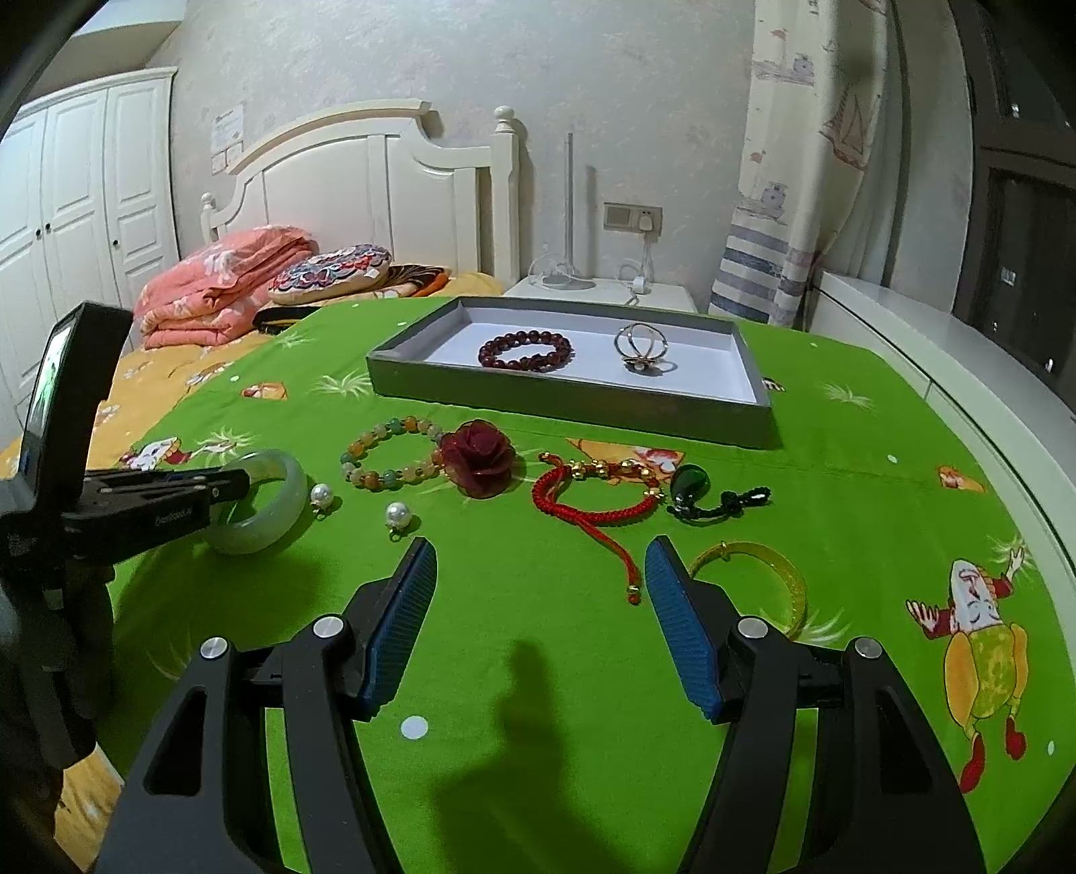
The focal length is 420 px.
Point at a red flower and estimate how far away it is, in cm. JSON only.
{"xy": [476, 453], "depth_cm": 21.7}
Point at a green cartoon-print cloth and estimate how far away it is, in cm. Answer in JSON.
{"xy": [565, 751], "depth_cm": 11.4}
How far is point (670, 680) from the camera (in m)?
0.135
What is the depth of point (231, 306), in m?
0.966
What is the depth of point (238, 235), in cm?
106.9
